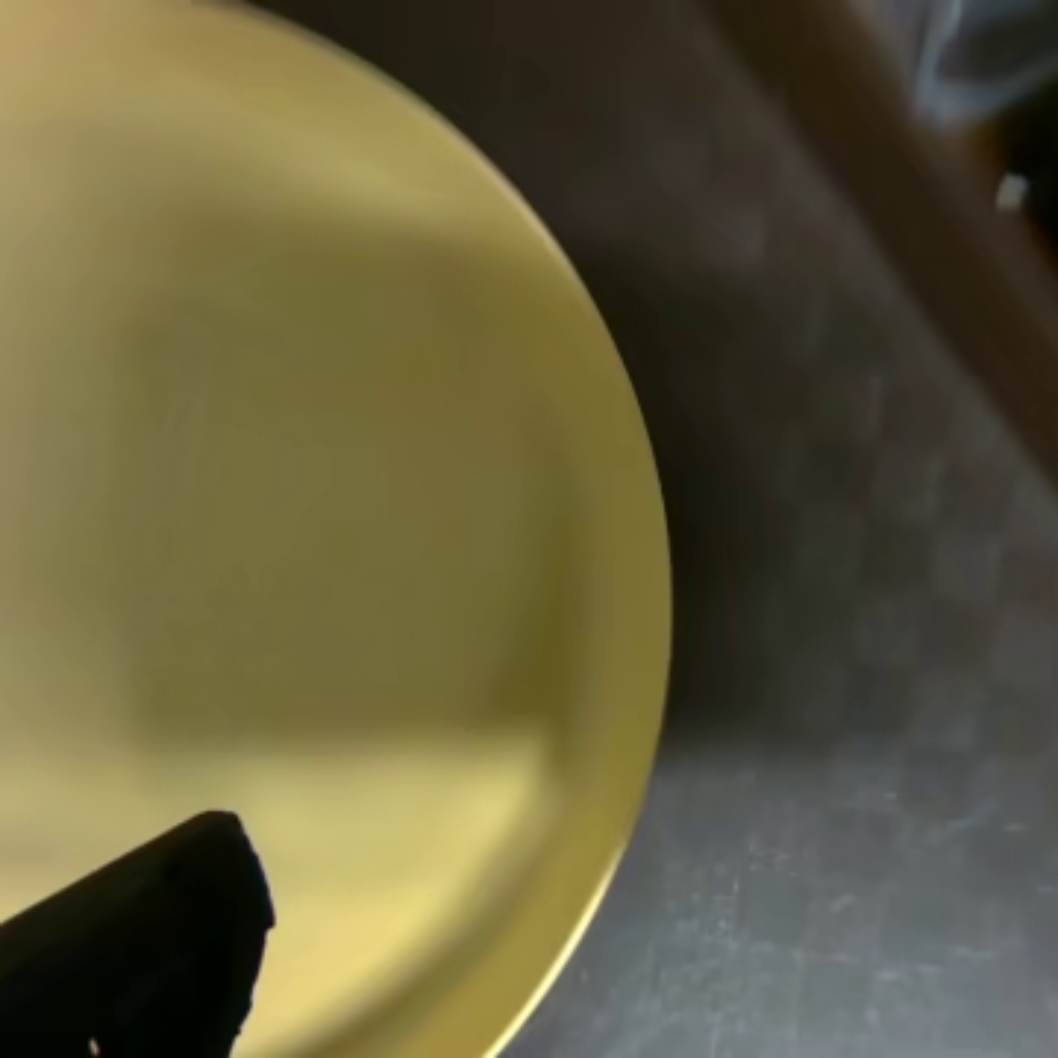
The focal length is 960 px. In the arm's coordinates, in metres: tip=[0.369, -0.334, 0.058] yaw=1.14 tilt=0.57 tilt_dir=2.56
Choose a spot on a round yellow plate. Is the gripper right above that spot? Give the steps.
Round yellow plate: at (195, 542)
Going straight down, the gripper lands at: (629, 787)
Offset right in the image ≈ -0.071 m
Offset up in the image ≈ 0.038 m
Image right, in the arm's axes = (cos(yaw), sin(yaw)) = (cos(1.14), sin(1.14)) = (0.418, 0.909)
Image up, in the arm's axes = (-sin(yaw), cos(yaw)) = (-0.909, 0.418)
Move = offset right × image right + offset up × image up = -0.071 × (0.418, 0.909) + 0.038 × (-0.909, 0.418) = (-0.064, -0.049) m
Goal = tip + move = (0.369, -0.334) + (-0.064, -0.049) = (0.305, -0.383) m
Length of the move = √((-0.064)² + (-0.049)²) = 0.081 m
Lined up (within 0.02 m)? 0.081 ≥ 0.02, so no
